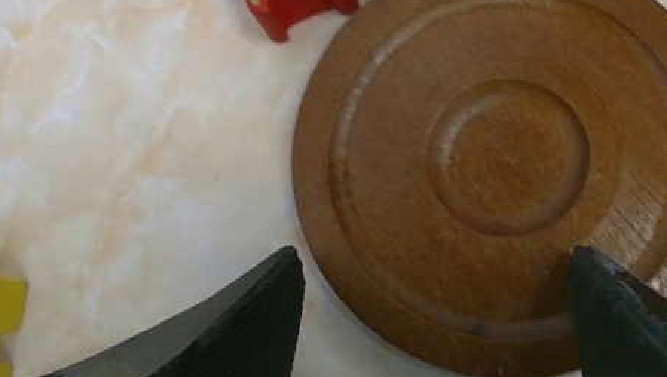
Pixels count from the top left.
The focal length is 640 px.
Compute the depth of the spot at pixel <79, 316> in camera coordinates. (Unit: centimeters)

about 18.3 centimeters

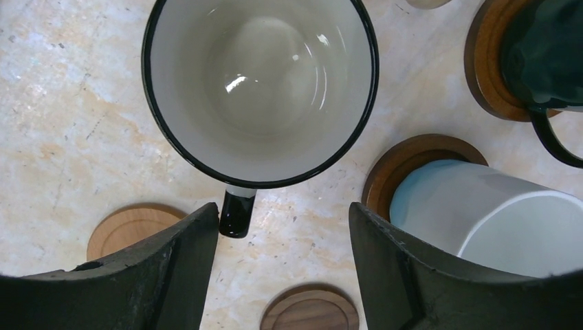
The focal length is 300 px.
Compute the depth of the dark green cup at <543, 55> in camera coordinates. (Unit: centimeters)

about 18.4 centimeters

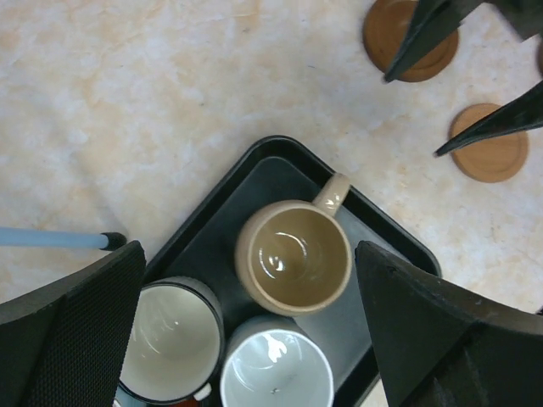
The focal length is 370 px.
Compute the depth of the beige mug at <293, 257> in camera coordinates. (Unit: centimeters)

about 33.9 centimeters

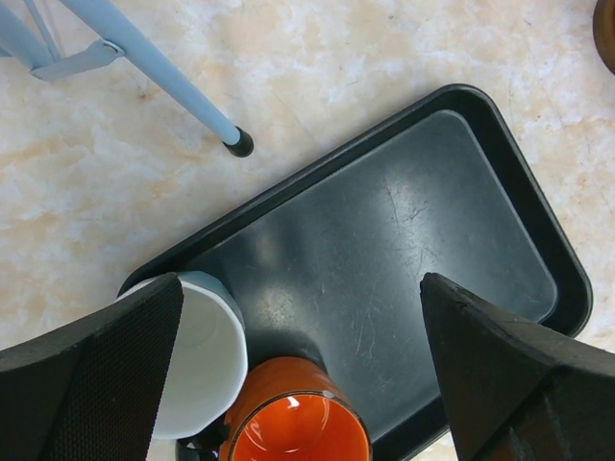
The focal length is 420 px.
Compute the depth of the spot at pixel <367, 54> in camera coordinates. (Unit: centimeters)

about 34.8 centimeters

